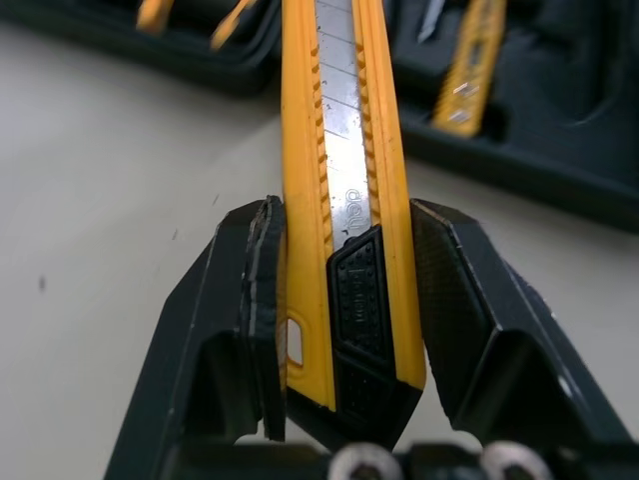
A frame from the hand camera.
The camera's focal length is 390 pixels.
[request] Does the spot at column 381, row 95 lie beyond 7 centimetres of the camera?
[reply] Yes
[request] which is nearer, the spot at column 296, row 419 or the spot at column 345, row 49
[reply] The spot at column 296, row 419
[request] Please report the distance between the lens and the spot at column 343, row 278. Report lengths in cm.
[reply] About 8.8 centimetres
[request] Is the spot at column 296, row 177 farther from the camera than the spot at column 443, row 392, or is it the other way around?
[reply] The spot at column 296, row 177
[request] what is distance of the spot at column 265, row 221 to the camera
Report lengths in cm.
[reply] About 8.0 centimetres
